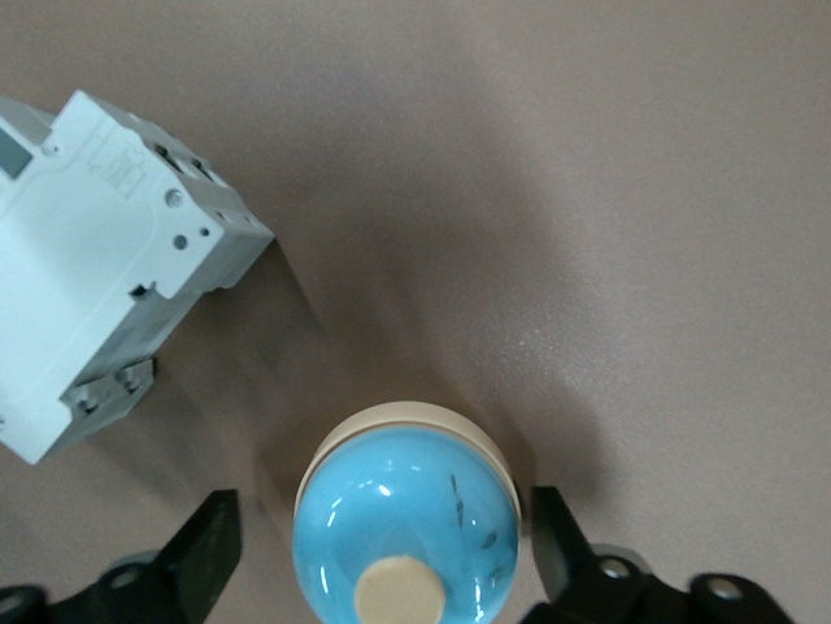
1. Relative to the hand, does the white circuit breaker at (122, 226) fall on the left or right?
Left
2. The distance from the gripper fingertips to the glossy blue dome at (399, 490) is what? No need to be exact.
2 in
